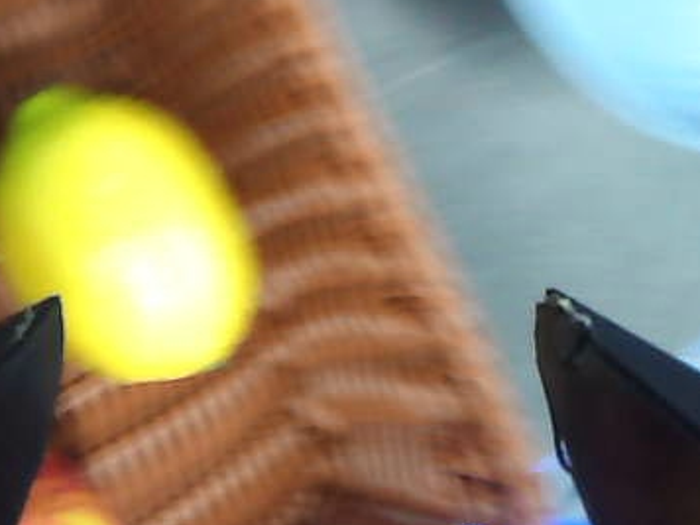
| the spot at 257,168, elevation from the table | 4 centimetres |
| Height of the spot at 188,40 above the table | 4 centimetres |
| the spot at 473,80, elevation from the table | 0 centimetres |
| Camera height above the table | 28 centimetres |
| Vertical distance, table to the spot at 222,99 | 4 centimetres |
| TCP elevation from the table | 15 centimetres |
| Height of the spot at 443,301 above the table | 7 centimetres |
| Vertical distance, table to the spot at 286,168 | 5 centimetres |
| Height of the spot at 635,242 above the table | 0 centimetres |
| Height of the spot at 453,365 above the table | 7 centimetres |
